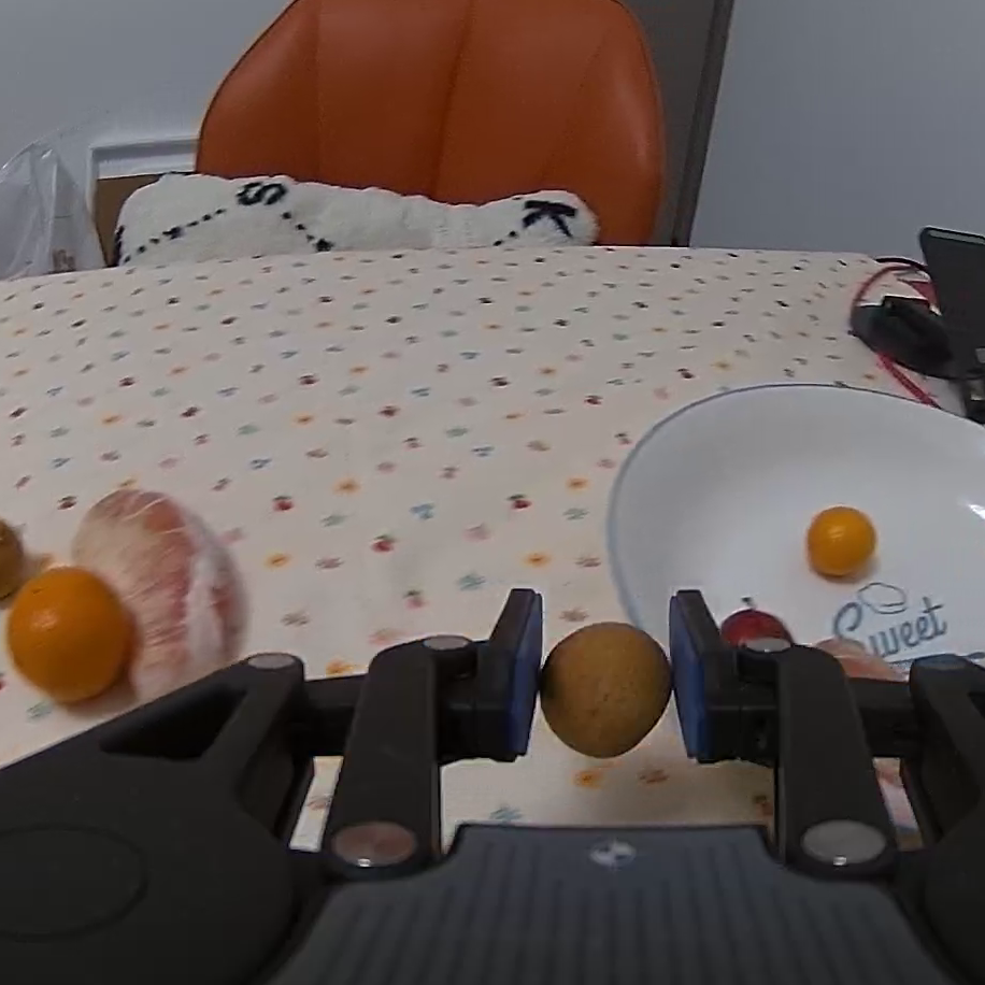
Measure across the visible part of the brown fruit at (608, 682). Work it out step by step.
True size ~ 2.4 cm
Edge pixels: (556, 735), (652, 639)
Size in pixels = sqrt((652 - 556)**2 + (735 - 639)**2) = 136 px
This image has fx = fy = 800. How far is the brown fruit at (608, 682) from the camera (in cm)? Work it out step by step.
Depth = focal length * true size / size in pixels = 800 * 2.4 / 136 = 14.1 cm
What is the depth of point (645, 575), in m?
0.225
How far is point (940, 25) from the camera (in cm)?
107.2
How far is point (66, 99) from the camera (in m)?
1.257
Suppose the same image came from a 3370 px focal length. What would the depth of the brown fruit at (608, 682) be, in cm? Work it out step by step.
Depth = focal length * true size / size in pixels = 3370 * 2.4 / 136 = 59.5 cm
